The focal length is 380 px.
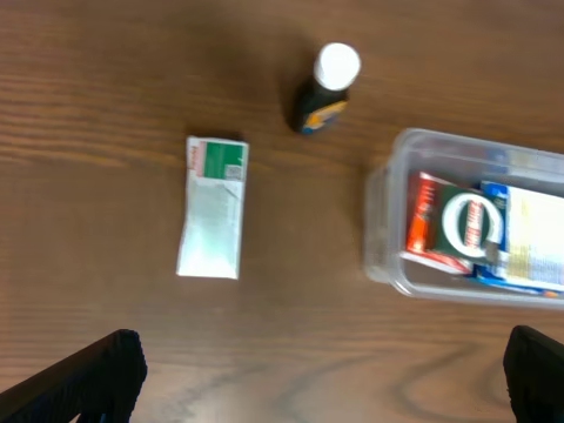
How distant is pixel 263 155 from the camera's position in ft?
1.244

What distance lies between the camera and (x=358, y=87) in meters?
0.406

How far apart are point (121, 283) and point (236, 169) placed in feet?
0.460

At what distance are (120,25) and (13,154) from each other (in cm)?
15.5

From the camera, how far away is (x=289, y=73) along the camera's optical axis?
39.8 centimetres

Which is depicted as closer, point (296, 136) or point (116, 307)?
point (116, 307)

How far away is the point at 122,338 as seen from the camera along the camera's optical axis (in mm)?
91

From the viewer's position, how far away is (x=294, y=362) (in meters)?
0.350

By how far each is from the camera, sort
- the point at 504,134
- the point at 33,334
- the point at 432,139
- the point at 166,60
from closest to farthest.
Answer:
1. the point at 432,139
2. the point at 33,334
3. the point at 166,60
4. the point at 504,134

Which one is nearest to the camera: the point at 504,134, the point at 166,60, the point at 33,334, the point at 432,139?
the point at 432,139

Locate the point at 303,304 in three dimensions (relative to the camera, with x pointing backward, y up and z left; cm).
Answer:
(-36.0, -8.8, -2.1)

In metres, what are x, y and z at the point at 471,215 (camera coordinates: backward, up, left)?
(-0.323, -0.004, -0.168)

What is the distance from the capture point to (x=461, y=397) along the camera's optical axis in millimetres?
365

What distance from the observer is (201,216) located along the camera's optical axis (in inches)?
13.00

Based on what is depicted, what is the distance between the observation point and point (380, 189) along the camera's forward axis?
333mm

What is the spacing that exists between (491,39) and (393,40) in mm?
133

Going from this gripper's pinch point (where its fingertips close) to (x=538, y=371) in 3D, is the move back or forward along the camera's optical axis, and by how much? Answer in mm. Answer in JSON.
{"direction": "back", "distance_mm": 19}

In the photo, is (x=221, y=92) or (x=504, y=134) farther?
(x=504, y=134)

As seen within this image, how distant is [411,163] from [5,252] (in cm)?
36.8

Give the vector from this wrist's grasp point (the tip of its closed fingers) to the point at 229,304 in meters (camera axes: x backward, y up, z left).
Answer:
(-0.257, -0.051, 0.054)

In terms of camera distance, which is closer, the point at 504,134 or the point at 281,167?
the point at 281,167

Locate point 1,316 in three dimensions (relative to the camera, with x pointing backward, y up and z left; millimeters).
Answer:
(-327, -85, 226)

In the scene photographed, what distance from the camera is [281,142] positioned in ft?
1.260

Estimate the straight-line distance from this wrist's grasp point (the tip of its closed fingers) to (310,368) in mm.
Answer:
280

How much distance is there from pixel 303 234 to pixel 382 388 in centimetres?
16.6

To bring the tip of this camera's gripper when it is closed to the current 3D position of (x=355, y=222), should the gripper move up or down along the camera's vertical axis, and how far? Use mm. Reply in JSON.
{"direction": "up", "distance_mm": 23}

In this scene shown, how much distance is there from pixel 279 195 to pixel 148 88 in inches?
6.32
